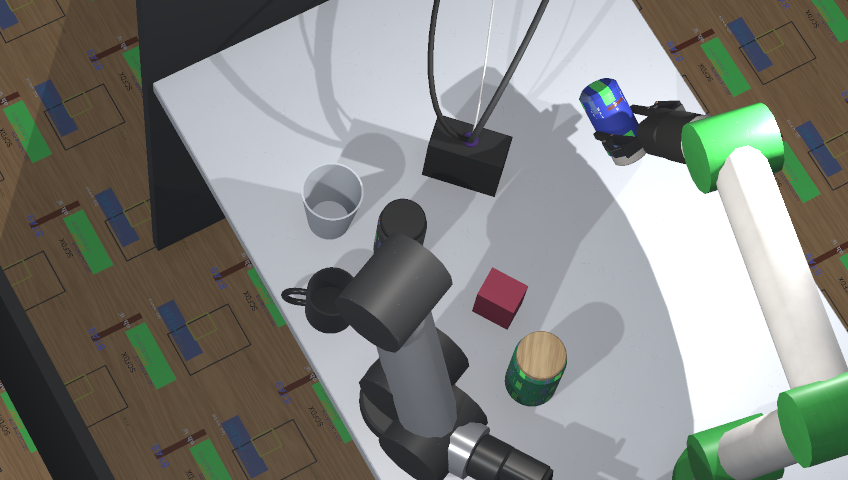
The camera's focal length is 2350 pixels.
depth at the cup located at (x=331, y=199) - 357 cm
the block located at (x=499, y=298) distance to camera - 346 cm
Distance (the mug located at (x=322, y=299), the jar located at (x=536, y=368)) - 36 cm
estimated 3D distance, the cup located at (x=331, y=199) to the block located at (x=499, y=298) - 31 cm
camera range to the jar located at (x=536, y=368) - 337 cm
